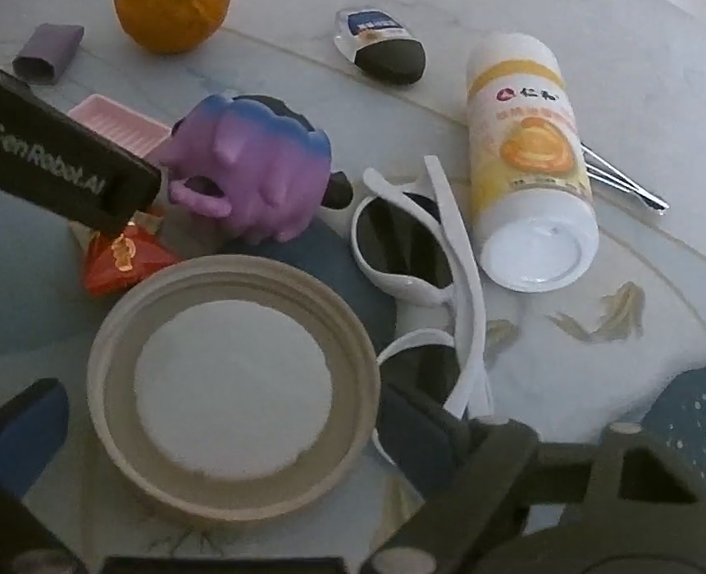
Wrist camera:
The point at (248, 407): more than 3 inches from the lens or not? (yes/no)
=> yes
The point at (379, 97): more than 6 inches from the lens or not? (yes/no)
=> yes
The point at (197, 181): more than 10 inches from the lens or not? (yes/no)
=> no
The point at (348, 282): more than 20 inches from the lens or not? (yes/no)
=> no
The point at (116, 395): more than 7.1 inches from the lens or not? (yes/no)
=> no
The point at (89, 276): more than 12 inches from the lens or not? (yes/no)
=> no
